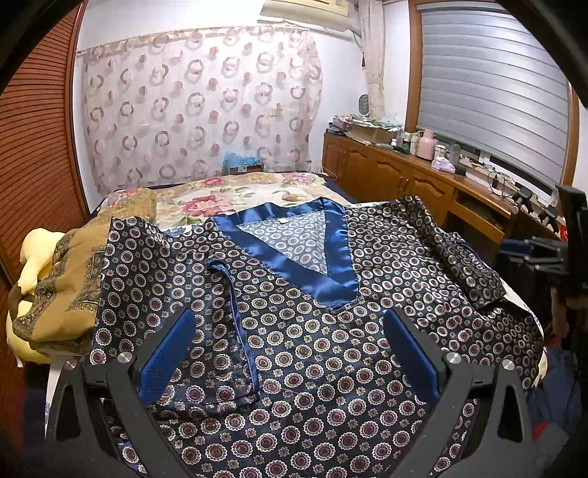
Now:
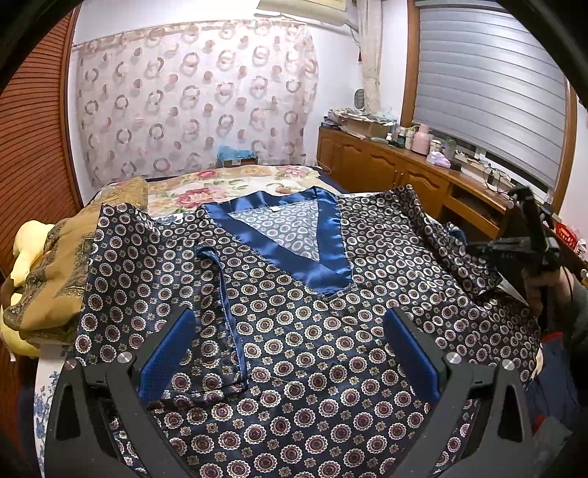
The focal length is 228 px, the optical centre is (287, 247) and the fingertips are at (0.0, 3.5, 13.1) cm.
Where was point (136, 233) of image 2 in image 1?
[146, 247]
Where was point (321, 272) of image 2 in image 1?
[329, 285]
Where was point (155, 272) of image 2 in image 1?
[166, 285]
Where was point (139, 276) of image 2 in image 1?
[150, 290]
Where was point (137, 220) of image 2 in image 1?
[147, 234]
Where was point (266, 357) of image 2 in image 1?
[277, 369]
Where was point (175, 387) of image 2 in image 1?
[189, 399]
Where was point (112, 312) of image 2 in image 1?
[125, 326]
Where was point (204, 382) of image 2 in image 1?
[218, 394]
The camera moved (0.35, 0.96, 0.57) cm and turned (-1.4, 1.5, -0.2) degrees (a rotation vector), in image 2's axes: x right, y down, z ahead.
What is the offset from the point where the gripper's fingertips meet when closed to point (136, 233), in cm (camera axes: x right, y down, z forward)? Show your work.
In image 1: (146, 247)
Lens distortion: too large to triangulate
Depth ~ 22.0 cm
Right of the camera ~ -17.4 cm
Down from the camera ~ -1.6 cm
Offset = (right, down, depth) - fingertips = (-17.4, -1.6, 22.0) - (0.0, 3.5, 13.1) = (-17.4, -5.1, 8.9) cm
Between the fingers? no
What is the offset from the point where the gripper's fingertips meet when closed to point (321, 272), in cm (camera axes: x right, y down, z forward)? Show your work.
In image 1: (329, 285)
Lens distortion: small
Corrected for the turn = (329, 285) rotated by (1.4, -1.5, 0.2) degrees = (323, 279)
Parallax in y = 279 - 272 = 7 px, too small to triangulate
Depth ~ 25.0 cm
Right of the camera = (x - centre x) * depth / focal length = (321 - 287) * 25.0 / 228 = 3.7 cm
Down from the camera = (y - centre y) * depth / focal length = (272 - 247) * 25.0 / 228 = 2.7 cm
Offset = (right, down, depth) - fingertips = (3.7, 2.7, 25.0) - (0.0, 3.5, 13.1) = (3.7, -0.8, 11.9) cm
Between the fingers? no
